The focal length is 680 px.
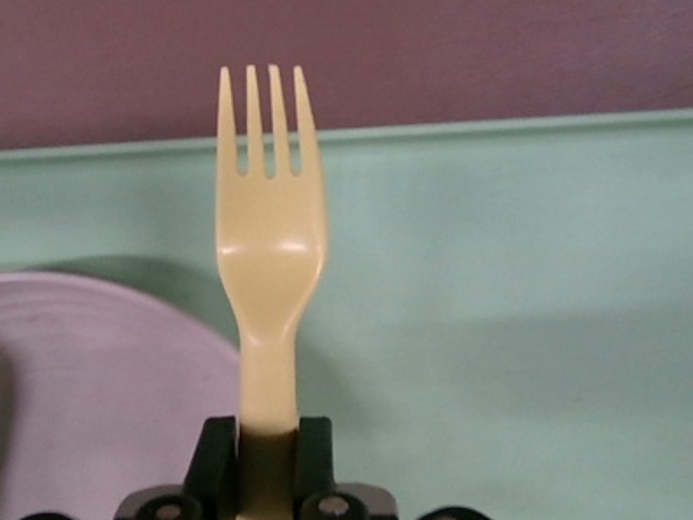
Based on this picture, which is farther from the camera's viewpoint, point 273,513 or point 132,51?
point 132,51

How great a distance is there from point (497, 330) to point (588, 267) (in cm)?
3.7

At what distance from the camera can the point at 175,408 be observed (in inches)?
9.61

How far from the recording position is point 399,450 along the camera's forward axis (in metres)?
0.247

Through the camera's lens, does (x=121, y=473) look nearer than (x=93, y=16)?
No

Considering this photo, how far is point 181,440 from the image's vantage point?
0.246 meters

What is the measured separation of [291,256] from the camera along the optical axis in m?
0.150

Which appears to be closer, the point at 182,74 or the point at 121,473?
the point at 182,74

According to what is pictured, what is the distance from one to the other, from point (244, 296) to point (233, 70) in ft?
0.342

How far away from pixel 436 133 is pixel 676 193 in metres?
0.082

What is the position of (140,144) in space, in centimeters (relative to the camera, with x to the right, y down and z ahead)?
(-6.9, -3.9, 22.2)

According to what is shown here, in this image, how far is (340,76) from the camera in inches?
8.79

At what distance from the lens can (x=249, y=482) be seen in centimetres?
14.6

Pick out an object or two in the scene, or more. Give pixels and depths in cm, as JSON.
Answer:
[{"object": "fork", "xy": [263, 223], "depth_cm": 15.1}, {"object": "green tray", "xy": [587, 310], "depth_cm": 23.6}]

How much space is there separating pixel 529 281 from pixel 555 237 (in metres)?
0.017

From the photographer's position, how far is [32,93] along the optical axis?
226 millimetres

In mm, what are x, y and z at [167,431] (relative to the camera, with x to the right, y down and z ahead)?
(-65, 62, 246)

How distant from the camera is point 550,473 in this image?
0.811 feet
